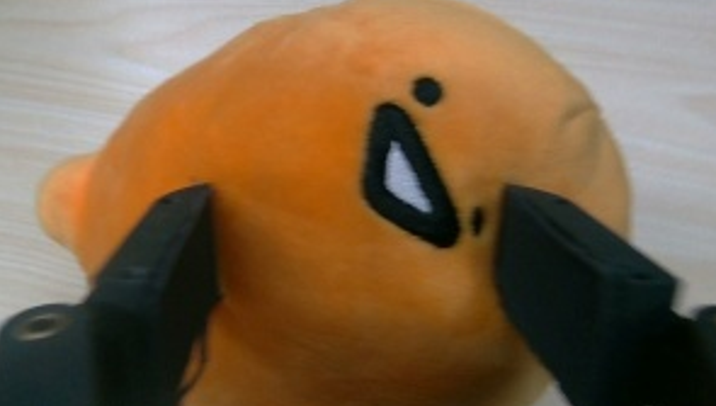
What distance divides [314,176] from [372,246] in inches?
0.65

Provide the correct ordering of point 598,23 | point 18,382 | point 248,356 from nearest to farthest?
1. point 18,382
2. point 248,356
3. point 598,23

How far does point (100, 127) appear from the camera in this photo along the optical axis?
22.0 cm

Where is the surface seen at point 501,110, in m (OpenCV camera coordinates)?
(0.027, -0.018, 0.103)

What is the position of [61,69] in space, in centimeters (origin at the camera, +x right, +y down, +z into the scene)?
(-13.6, -6.1, 22.8)

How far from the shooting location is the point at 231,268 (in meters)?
0.099

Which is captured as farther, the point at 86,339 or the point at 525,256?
the point at 525,256

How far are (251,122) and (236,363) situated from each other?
0.047 m

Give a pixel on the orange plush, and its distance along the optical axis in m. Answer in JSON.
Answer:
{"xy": [331, 212], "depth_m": 0.097}

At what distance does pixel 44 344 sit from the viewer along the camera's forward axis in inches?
2.30

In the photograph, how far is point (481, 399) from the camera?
102 millimetres

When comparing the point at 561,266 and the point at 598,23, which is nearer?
the point at 561,266

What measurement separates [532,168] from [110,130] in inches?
7.24

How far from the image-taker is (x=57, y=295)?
0.198 m

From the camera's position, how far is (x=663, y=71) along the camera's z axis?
229 millimetres

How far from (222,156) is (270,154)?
11mm

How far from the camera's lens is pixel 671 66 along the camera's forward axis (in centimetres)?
23.0

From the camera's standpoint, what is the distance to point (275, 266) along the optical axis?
0.097 metres
